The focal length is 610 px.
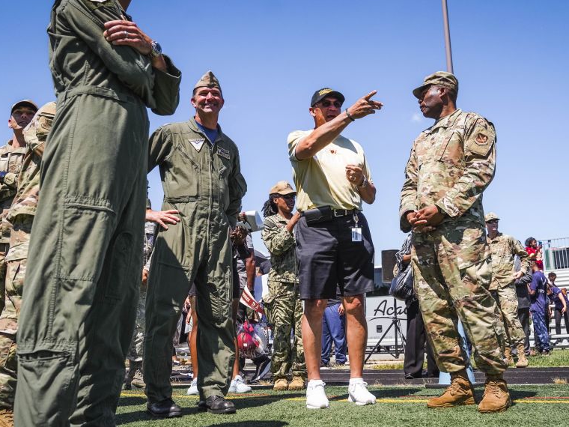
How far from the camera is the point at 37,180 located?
12.3 ft

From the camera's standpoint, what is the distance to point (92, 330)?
273 cm

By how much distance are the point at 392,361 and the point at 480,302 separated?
29.3 ft

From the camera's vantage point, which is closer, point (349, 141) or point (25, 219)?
point (25, 219)

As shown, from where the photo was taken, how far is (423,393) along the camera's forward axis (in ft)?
18.1

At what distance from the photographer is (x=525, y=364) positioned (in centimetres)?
921

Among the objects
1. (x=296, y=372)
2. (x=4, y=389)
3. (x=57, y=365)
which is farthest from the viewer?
(x=296, y=372)

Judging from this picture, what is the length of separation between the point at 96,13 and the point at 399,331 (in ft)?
42.8

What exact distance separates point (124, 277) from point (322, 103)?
2.89 metres

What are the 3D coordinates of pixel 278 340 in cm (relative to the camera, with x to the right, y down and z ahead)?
(-7, 158, 761)

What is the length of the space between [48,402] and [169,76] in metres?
1.50

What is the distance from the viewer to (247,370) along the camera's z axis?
11.3m

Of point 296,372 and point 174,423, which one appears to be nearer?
point 174,423

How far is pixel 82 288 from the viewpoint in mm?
2400

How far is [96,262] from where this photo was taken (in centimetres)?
245

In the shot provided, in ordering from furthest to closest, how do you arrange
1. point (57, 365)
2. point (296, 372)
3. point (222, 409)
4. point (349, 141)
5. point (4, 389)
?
1. point (296, 372)
2. point (349, 141)
3. point (222, 409)
4. point (4, 389)
5. point (57, 365)

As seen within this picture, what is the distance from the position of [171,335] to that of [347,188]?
1.79 meters

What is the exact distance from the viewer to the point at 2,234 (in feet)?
14.6

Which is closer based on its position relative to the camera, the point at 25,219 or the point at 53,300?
the point at 53,300

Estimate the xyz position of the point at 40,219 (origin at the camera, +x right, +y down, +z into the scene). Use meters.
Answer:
(-0.93, 0.02, 2.43)

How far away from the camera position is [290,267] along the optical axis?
795 cm

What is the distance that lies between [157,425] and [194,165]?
6.09ft

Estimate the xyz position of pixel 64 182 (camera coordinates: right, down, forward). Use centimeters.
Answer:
(-85, -12, 245)
